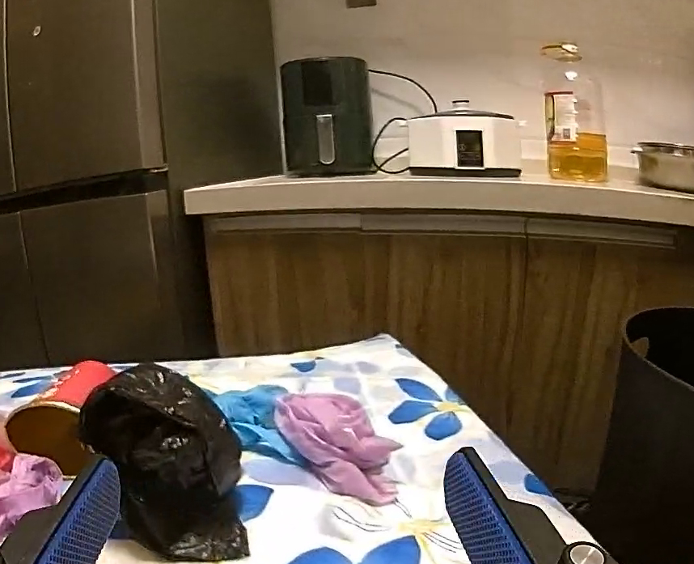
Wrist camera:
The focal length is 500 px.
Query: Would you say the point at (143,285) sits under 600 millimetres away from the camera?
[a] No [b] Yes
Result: [a] No
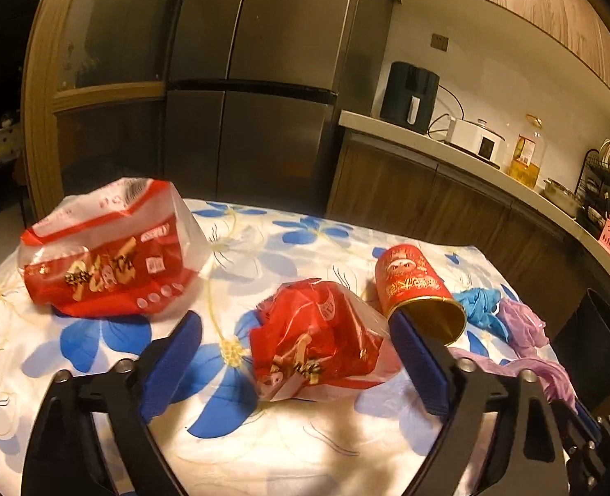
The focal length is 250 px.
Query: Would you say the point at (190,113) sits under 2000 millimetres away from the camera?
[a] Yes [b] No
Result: [a] Yes
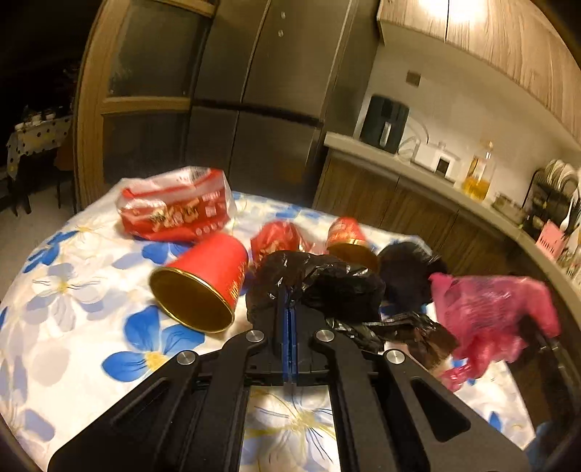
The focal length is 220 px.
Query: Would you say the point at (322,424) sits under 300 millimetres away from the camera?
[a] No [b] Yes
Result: [b] Yes
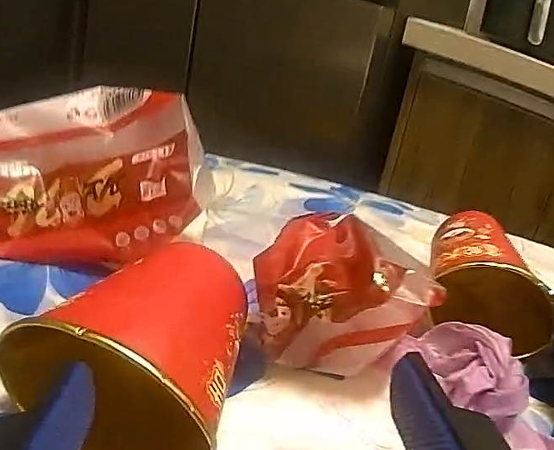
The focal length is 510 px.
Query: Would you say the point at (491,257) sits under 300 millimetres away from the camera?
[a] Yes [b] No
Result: [a] Yes
